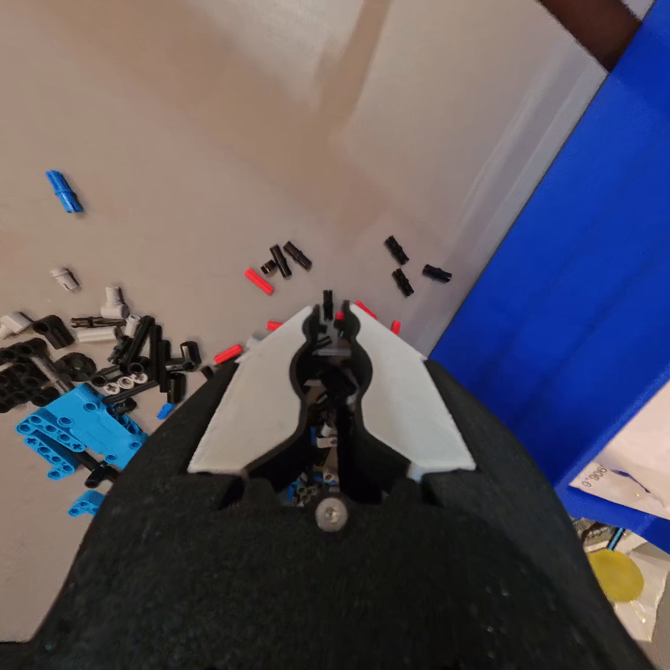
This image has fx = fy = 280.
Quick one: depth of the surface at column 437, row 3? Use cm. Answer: 12 cm
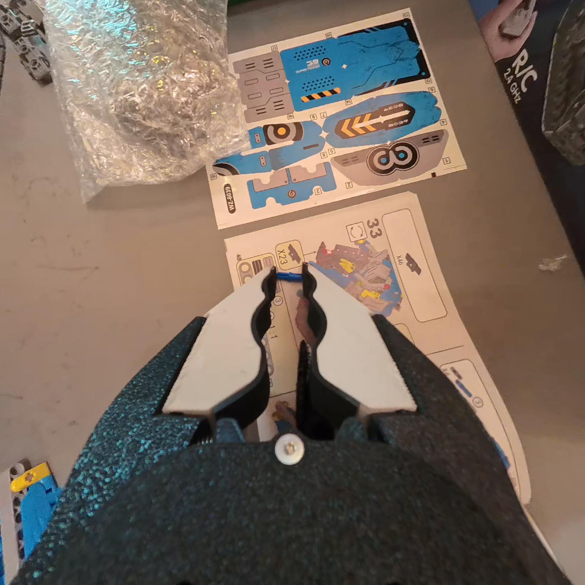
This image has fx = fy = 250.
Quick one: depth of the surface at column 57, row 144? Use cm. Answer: 18 cm
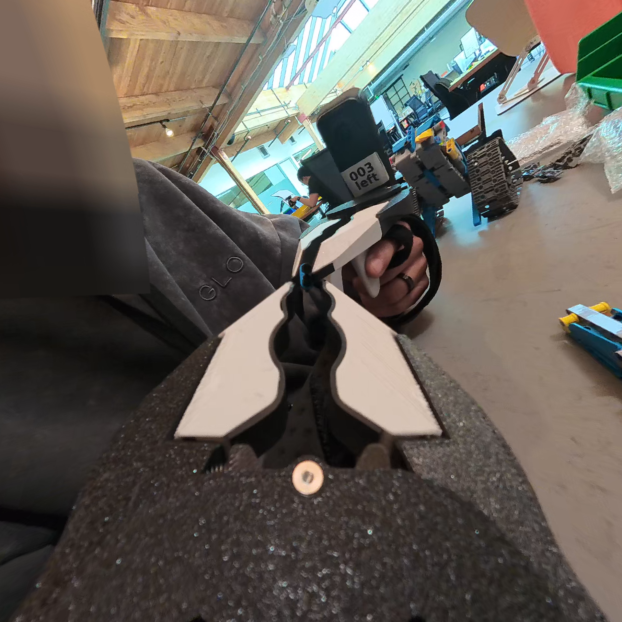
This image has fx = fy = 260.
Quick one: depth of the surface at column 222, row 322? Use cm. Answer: 32 cm
